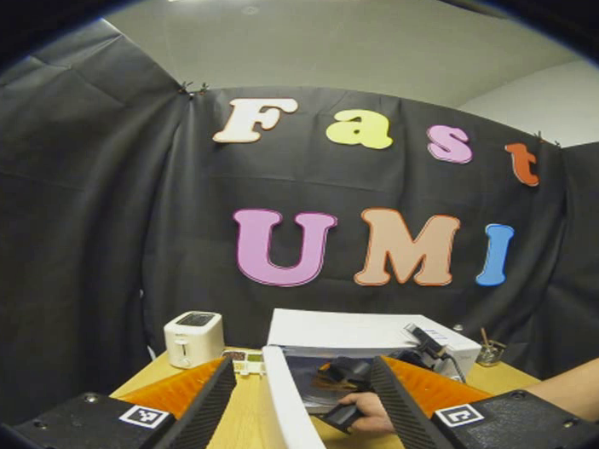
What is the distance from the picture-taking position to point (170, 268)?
0.739 m

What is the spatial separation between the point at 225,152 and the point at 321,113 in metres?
0.329

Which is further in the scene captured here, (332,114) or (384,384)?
(332,114)

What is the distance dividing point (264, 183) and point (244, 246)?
8.44 inches

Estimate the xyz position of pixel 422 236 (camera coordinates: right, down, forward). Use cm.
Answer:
(36.6, 3.2, 75.5)

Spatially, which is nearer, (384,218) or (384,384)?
(384,384)

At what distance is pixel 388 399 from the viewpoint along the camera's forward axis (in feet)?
0.312

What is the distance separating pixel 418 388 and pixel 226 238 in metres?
0.725

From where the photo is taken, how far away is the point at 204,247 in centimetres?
75.2

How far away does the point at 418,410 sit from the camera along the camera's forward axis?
0.223 feet

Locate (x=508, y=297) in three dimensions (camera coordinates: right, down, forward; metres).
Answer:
(0.731, 0.260, 0.710)

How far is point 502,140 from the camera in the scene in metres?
0.791

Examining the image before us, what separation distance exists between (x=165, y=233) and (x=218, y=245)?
175mm

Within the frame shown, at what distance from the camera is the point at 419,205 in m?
0.757

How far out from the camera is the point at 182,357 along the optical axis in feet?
1.719

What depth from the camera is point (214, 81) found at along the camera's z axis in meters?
1.235

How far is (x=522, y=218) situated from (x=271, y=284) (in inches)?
37.09

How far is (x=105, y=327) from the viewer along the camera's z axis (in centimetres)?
56.4

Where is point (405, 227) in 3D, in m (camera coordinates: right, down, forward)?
(0.309, 0.002, 0.755)

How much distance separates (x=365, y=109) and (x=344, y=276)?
61.4 cm
